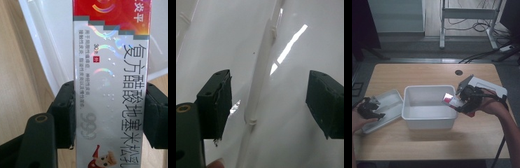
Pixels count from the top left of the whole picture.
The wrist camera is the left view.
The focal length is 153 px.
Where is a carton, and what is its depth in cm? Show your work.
Position in the image: (110, 69)
Edges: (75, 84), (146, 84)
Size in the image = 146 - 75 = 71 px
True size: about 3.8 cm
Distance = focal length * true size / size in the image = 153 * 3.8 / 71 = 8.2 cm
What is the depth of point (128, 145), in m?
0.09
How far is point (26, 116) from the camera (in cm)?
25.6
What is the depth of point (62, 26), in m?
0.28
